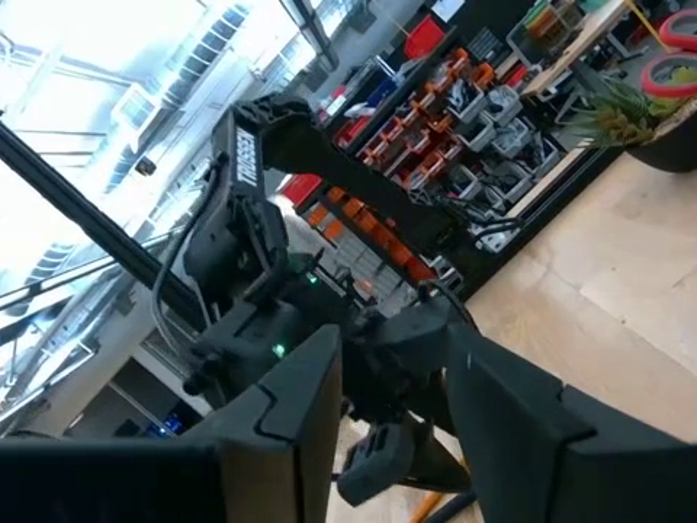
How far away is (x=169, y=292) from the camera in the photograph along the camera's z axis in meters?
0.743

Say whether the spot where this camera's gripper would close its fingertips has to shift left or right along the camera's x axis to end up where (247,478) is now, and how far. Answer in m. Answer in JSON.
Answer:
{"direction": "left", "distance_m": 0.018}

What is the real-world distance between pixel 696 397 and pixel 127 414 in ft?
15.539

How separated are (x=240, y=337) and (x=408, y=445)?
126mm

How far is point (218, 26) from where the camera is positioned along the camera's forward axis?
3999 mm

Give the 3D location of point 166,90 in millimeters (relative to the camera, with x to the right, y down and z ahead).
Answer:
(-1564, -1463, 3995)

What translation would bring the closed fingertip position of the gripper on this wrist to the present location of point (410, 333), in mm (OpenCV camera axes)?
(34, 32, 221)

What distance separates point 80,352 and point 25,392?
1.906ft

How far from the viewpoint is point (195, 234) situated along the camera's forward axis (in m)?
0.350

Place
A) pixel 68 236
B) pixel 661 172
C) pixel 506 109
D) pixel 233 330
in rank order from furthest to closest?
1. pixel 68 236
2. pixel 506 109
3. pixel 661 172
4. pixel 233 330

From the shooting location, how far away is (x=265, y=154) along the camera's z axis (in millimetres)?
540

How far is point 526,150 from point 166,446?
233.8 cm

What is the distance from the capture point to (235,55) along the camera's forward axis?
4.335 m

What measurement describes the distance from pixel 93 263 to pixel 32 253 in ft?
1.608

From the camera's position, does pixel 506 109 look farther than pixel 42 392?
No

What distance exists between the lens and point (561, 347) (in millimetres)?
437

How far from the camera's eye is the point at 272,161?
21.68 inches

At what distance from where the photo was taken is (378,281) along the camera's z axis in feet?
9.849

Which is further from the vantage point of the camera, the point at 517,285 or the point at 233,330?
the point at 517,285

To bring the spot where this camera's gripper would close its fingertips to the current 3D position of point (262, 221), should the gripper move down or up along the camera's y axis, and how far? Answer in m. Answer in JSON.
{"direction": "up", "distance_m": 0.047}

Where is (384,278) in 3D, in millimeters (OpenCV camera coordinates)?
(223, 106, 2957)

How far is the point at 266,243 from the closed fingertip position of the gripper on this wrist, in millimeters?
222

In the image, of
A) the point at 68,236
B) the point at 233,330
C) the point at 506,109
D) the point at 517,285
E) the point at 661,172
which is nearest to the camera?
the point at 233,330

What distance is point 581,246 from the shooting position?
1.805 feet

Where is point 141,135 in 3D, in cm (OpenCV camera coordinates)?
(-184.2, -111.8, 414.2)

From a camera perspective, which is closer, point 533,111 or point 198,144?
point 533,111

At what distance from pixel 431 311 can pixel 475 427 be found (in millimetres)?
257
